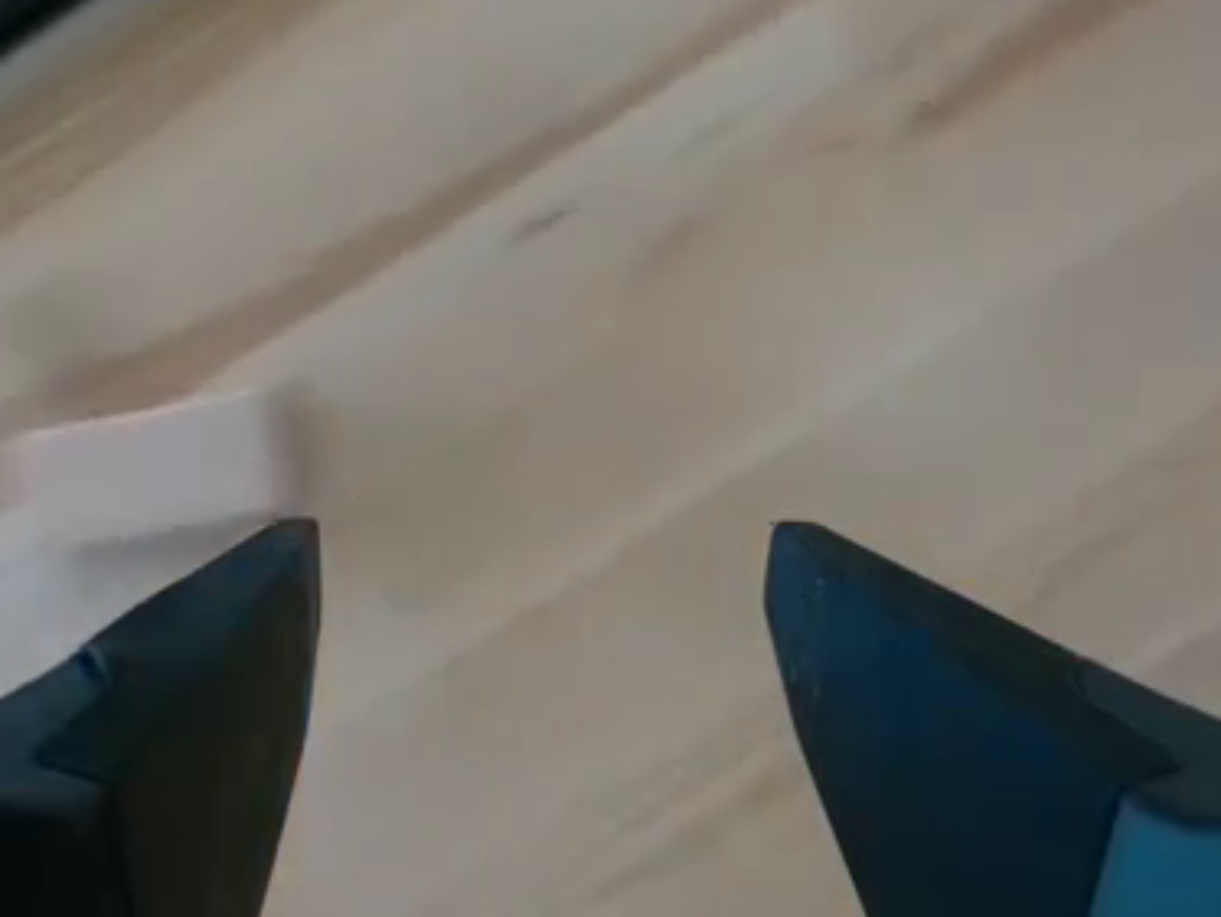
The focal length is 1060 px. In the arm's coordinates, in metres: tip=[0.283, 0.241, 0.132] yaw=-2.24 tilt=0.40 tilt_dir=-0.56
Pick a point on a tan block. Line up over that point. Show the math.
Tan block: at (151, 468)
Where the gripper would land: (541, 499)
Offset right in the image ≈ -0.091 m
Offset up in the image ≈ 0.008 m
Image right, in the arm's axes = (cos(yaw), sin(yaw)) = (cos(-2.24), sin(-2.24)) = (-0.620, -0.784)
Image up, in the arm's axes = (-sin(yaw), cos(yaw)) = (0.784, -0.620)
Move = offset right * image right + offset up * image up = -0.091 * (-0.620, -0.784) + 0.008 * (0.784, -0.620) = (0.063, 0.066) m
New position = tip + move = (0.283, 0.241) + (0.063, 0.066) = (0.346, 0.307) m
Distance to move = sqrt(0.063^2 + 0.066^2) = 0.091 m
Lined up before the move (within 0.02 m)? 0.091 >= 0.02, so no
